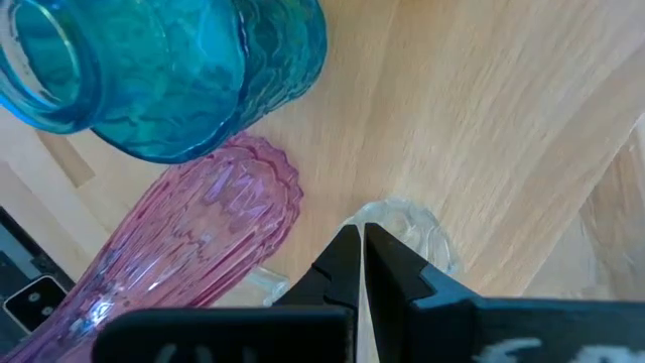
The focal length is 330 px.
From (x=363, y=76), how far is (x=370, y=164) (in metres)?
0.044

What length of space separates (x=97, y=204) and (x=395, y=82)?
28.3 cm

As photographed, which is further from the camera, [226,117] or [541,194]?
[541,194]

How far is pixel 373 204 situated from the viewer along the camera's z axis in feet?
0.583

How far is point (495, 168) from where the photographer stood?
156 mm

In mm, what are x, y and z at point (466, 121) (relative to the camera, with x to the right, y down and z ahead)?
(63, -28, 150)

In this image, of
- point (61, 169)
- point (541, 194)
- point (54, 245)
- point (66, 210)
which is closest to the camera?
point (541, 194)

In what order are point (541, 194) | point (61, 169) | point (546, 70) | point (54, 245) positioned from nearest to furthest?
point (546, 70) < point (541, 194) < point (61, 169) < point (54, 245)

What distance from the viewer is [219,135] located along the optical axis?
0.287 feet

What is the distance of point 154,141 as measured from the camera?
0.284ft

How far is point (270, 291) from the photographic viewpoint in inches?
8.66

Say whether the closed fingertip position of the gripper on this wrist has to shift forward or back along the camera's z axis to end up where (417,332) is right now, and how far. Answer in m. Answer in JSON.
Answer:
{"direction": "back", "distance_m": 0.054}

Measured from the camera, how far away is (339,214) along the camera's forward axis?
18.6cm

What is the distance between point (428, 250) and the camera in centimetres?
17.9

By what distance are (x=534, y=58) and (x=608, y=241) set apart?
0.144m

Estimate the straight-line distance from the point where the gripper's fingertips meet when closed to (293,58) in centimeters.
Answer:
6.4

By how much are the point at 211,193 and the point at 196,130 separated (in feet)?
0.254

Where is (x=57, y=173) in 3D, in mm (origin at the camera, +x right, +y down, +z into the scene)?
(-238, -7, 284)

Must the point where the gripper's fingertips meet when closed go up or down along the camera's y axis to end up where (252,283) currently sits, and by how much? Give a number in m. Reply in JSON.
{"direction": "down", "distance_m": 0.050}

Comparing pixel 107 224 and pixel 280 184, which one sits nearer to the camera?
pixel 280 184

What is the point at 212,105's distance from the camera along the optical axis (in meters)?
0.081

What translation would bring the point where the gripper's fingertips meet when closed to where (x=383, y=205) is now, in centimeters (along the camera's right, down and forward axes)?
(1.9, -0.6, 6.6)

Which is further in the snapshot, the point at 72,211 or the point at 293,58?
the point at 72,211

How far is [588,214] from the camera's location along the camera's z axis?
0.198 metres

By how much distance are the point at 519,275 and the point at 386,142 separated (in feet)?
0.339

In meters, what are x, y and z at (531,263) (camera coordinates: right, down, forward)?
(0.107, 0.043, 0.171)

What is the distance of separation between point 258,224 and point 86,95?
110mm
